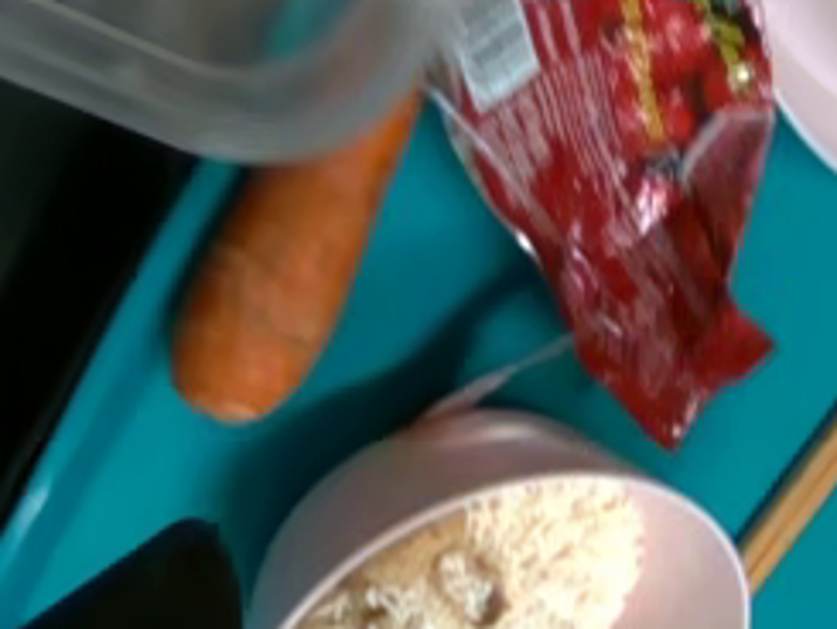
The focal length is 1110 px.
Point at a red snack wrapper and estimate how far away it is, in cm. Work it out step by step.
Position in the image: (609, 66)
Opposite edges: (464, 157), (768, 112)
Apparent size = √((768 − 464)² + (157 − 112)²) = 307 px
True size ≈ 6.5 cm
Depth = focal length × true size ÷ apparent size = 1110 × 6.5 ÷ 307 = 23.5 cm
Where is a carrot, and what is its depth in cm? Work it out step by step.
Position in the image: (275, 278)
Opposite edges: (226, 218), (352, 272)
Apparent size = √((352 − 226)² + (272 − 218)²) = 137 px
True size ≈ 2.5 cm
Depth = focal length × true size ÷ apparent size = 1110 × 2.5 ÷ 137 = 20.3 cm
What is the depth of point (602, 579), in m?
0.281
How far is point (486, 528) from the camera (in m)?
0.257
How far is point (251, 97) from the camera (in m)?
0.118
